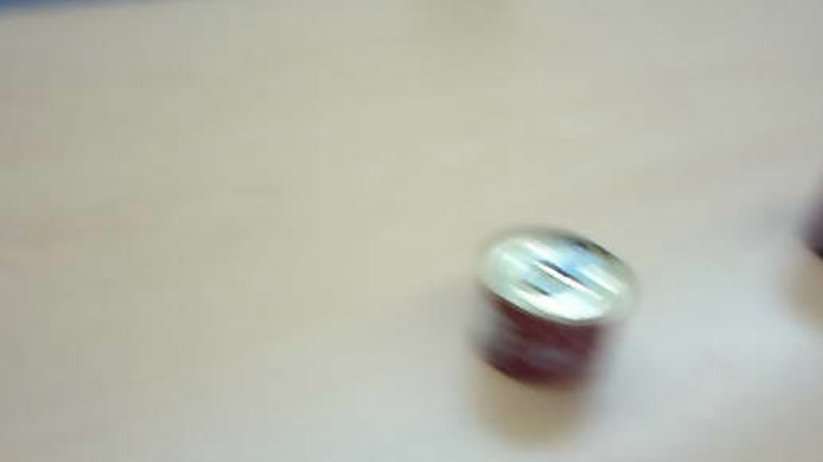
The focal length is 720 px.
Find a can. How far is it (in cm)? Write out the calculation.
Position in the image: (554, 292)
Edges: (554, 380), (557, 232)
Size in pixels = √((557 − 554)² + (380 − 232)²) = 148 px
Physical size ≈ 5.9 cm
Distance = focal length × physical size ÷ size in pixels = 720 × 5.9 ÷ 148 = 28.7 cm
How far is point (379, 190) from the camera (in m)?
0.396
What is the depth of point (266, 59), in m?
0.541
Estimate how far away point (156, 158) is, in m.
0.420
